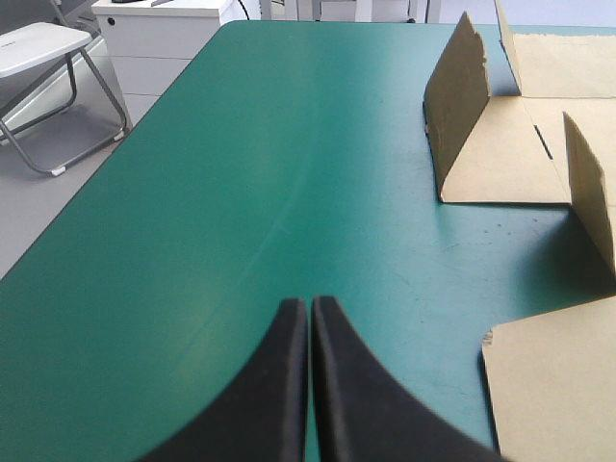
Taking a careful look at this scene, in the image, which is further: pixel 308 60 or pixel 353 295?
pixel 308 60

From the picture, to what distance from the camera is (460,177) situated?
1.410 feet

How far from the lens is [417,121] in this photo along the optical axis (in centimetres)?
50.3

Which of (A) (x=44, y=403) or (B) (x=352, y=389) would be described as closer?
(B) (x=352, y=389)

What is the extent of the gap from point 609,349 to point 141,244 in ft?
1.096

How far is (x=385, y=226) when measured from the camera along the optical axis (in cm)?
38.6

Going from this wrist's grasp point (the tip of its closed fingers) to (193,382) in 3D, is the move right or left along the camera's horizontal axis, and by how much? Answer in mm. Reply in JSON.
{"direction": "left", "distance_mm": 69}

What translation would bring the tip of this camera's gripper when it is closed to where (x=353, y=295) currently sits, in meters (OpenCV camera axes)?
(0.033, 0.031, 0.215)

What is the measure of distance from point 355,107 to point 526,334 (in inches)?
12.21

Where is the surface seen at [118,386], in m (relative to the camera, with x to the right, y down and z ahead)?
(-0.113, 0.109, 0.293)

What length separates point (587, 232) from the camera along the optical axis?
0.372m

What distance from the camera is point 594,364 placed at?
0.288 meters

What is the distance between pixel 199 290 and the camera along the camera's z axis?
346 mm

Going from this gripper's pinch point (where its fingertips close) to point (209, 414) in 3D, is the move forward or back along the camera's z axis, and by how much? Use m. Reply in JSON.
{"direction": "back", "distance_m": 0.050}

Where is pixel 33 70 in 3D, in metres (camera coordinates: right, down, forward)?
(-1.317, -0.666, 2.341)

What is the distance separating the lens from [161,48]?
150.4 centimetres

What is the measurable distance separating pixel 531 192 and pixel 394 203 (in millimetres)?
117

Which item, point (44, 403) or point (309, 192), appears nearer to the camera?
point (44, 403)

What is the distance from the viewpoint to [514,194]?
40.8 cm

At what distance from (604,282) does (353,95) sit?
1.055 ft

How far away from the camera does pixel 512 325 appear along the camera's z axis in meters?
0.310

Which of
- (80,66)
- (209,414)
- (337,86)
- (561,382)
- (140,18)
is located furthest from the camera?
(80,66)

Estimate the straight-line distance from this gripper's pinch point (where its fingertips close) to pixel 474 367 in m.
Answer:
0.209

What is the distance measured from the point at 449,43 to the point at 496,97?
10.1cm

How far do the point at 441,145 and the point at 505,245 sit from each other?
0.117 metres

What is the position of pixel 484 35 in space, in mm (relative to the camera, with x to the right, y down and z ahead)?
(249, -238, 662)

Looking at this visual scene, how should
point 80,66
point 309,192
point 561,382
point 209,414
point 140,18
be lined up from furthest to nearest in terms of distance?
point 80,66 → point 140,18 → point 309,192 → point 561,382 → point 209,414
